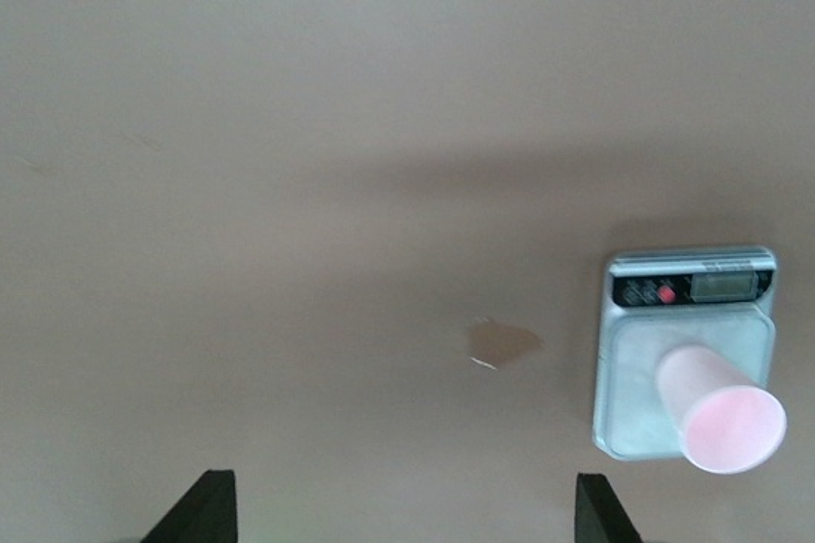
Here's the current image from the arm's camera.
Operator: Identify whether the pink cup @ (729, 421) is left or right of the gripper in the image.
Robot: right
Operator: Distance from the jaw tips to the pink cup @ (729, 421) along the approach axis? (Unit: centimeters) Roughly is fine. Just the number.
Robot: 26
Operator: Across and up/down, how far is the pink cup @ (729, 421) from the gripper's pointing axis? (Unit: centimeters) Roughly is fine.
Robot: 22 right, 7 down
